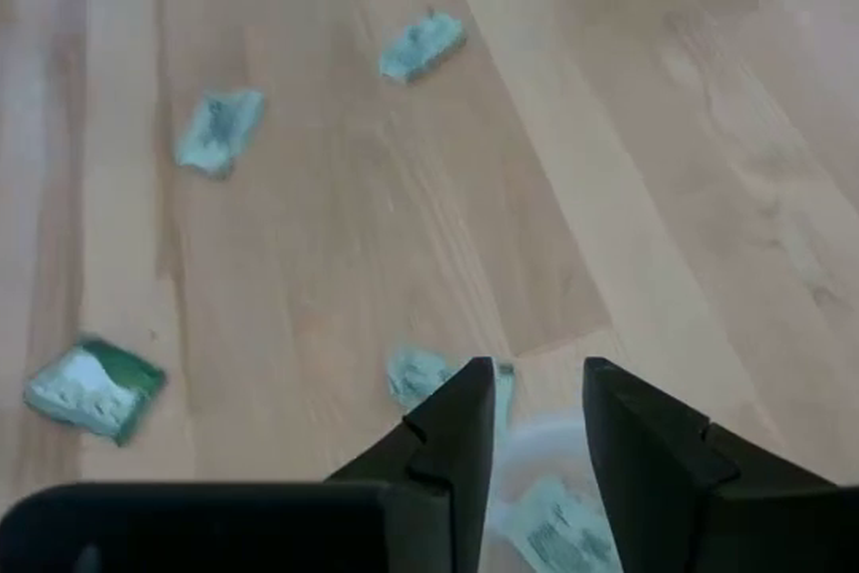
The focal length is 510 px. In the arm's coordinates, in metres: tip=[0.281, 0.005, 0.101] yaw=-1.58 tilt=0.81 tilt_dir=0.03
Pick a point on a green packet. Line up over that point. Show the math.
Green packet: at (93, 390)
Where the gripper would land: (526, 452)
Offset right in the image ≈ -0.182 m
Offset up in the image ≈ 0.023 m
Image right, in the arm's axes = (cos(yaw), sin(yaw)) = (cos(-1.58), sin(-1.58)) = (-0.009, -1.000)
Image up, in the arm's axes = (-sin(yaw), cos(yaw)) = (1.000, -0.009)
Move = offset right × image right + offset up × image up = -0.182 × (-0.009, -1.000) + 0.023 × (1.000, -0.009) = (0.025, 0.182) m
Goal = tip + move = (0.281, 0.005) + (0.025, 0.182) = (0.306, 0.187) m
Distance to move = √(0.025² + 0.182²) = 0.184 m
Lined up already (within 0.02 m)? 0.184 ≥ 0.02, so no
